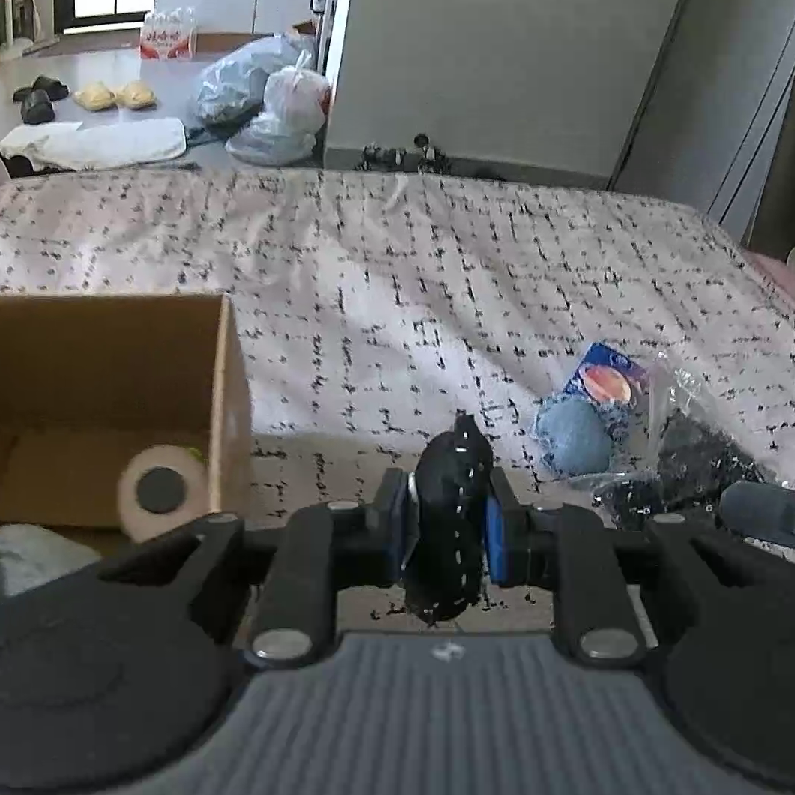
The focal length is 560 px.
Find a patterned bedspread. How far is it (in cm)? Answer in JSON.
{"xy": [393, 302], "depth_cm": 42.4}
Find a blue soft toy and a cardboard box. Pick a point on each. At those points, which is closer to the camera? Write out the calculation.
Blue soft toy: pixel (568, 427), depth ≈ 34.1 cm
Cardboard box: pixel (39, 397), depth ≈ 25.2 cm
Depths: 25.2 < 34.1
Closer to the camera: cardboard box
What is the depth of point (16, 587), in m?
0.15
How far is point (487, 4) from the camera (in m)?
1.25
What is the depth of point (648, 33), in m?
1.37
